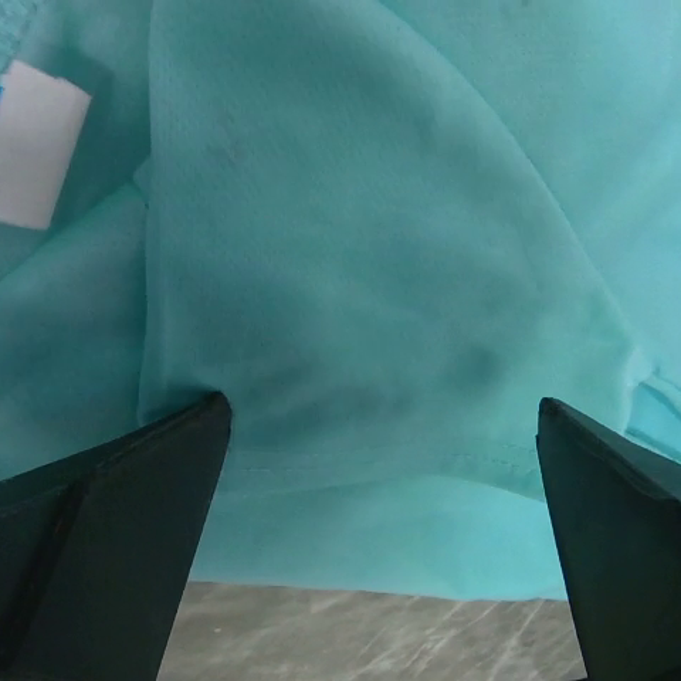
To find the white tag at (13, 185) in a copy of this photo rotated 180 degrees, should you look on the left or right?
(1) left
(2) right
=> (2) right
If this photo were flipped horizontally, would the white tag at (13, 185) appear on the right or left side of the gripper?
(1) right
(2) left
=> (1) right
